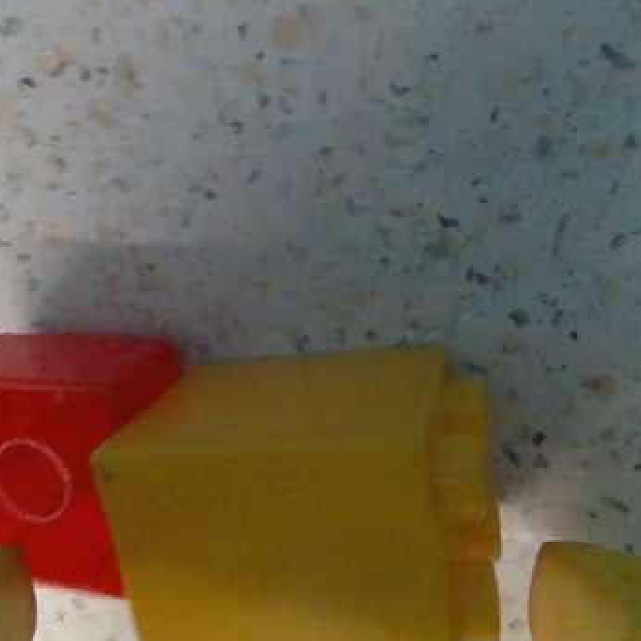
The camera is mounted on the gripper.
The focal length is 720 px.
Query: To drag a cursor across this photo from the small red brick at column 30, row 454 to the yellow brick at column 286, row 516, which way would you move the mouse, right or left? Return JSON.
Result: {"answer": "right"}
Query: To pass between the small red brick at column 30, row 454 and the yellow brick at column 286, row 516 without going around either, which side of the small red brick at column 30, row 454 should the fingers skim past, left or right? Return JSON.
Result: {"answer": "right"}
